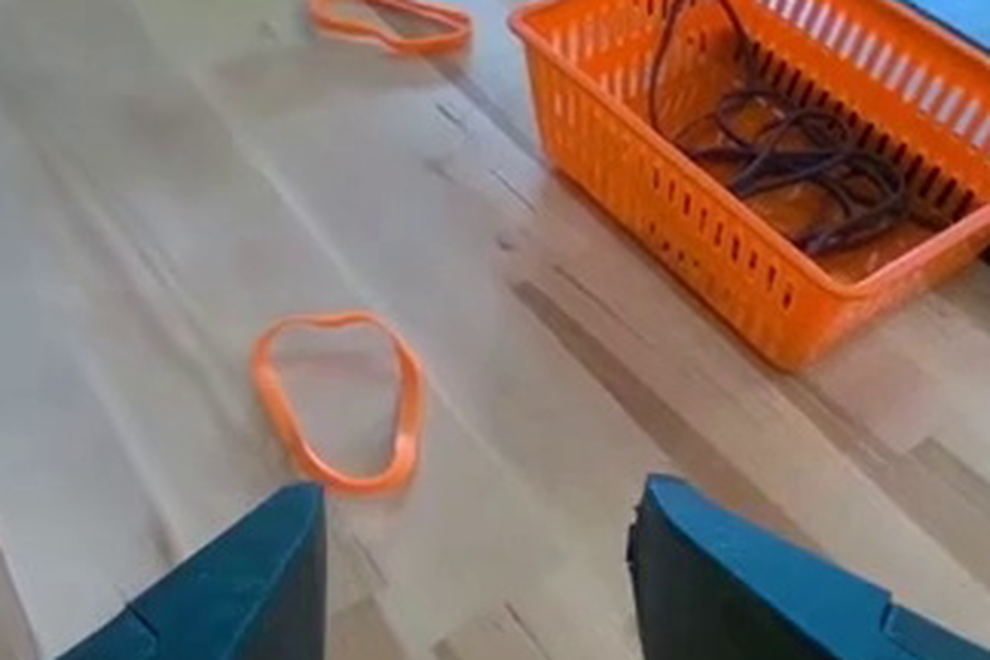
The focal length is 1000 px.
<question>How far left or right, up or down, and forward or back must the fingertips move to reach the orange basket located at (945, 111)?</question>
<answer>Right by 6.6 in, up by 0.6 in, forward by 9.3 in</answer>
